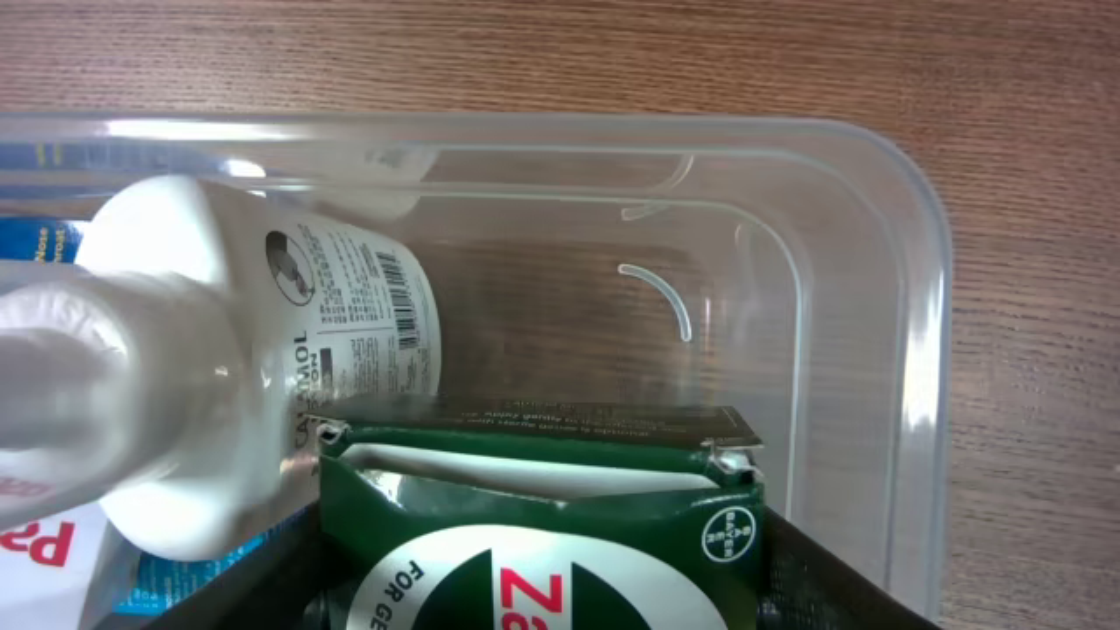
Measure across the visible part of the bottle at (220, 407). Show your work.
True span ≈ 6.0 cm
Edge pixels: (220, 186), (220, 553)
Span in pixels = 553 − 186 = 367 px
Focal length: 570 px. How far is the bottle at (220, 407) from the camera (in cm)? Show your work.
Depth = focal length × true span ÷ span in pixels = 570 × 6.0 ÷ 367 = 9.3 cm
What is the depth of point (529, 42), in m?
0.179
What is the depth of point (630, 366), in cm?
18.1
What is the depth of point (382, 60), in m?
0.183
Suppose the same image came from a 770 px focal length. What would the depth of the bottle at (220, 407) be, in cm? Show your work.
Depth = focal length × true span ÷ span in pixels = 770 × 6.0 ÷ 367 = 12.6 cm
